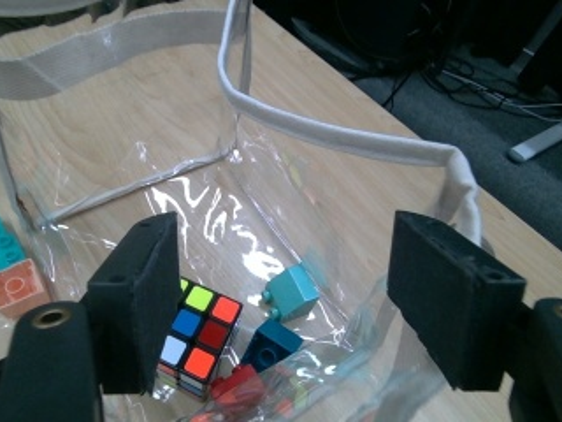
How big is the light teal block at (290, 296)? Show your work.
Real span ≈ 3.7 cm
Opposite edges: (278, 275), (302, 316)
Apparent span = √((302 − 278)² + (316 − 275)²) = 48 px
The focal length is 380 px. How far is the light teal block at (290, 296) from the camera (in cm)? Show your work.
Depth = focal length × real span / apparent span = 380 × 3.7 / 48 = 29.3 cm
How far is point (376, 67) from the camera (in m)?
1.634
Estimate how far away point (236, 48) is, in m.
0.286
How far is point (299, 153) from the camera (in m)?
0.424
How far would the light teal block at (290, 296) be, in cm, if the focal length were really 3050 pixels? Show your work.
Depth = focal length × real span / apparent span = 3050 × 3.7 / 48 = 235.1 cm
